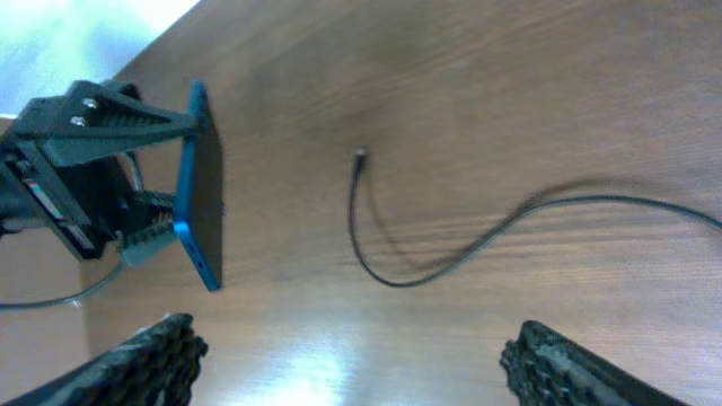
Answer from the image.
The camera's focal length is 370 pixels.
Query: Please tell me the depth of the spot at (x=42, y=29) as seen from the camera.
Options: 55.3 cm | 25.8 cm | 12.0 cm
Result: 55.3 cm
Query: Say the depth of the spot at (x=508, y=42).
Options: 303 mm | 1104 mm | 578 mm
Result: 303 mm
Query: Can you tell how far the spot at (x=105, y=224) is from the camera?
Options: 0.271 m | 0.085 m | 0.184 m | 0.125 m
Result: 0.271 m
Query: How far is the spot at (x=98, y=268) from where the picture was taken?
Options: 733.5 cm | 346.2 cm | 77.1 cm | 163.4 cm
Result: 77.1 cm
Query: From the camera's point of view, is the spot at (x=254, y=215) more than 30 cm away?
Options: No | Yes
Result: Yes
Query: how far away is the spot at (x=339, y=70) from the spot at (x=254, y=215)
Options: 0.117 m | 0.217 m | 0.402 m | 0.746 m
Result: 0.217 m
